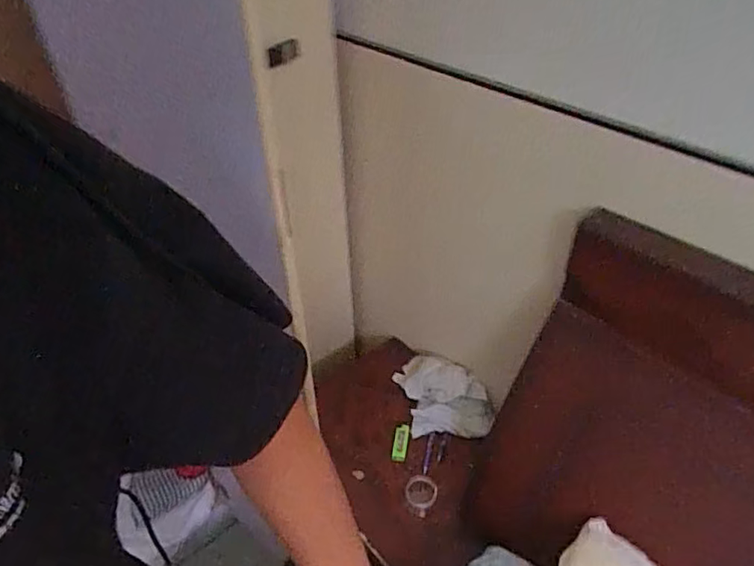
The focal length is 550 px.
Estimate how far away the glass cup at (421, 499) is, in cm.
93.8
